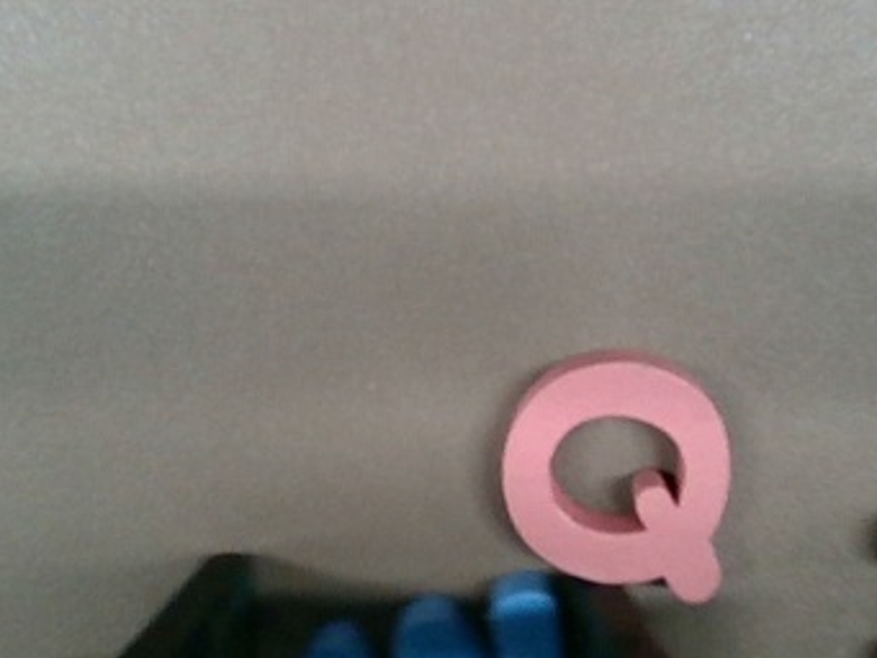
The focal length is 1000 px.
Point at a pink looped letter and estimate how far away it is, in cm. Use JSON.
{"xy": [657, 543], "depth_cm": 14.3}
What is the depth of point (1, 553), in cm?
15.2
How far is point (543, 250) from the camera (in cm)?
14.3
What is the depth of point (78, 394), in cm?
14.8
